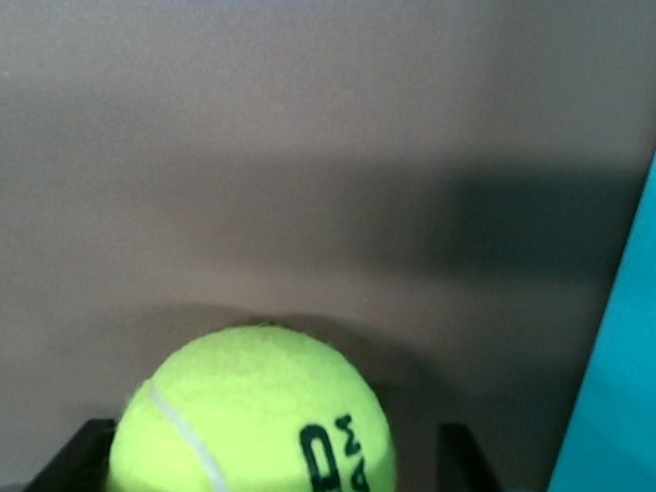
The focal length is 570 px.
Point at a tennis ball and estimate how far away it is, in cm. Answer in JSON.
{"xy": [252, 459], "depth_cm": 10.7}
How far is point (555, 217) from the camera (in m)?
0.150
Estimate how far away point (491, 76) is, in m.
0.139
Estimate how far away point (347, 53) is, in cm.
13.5
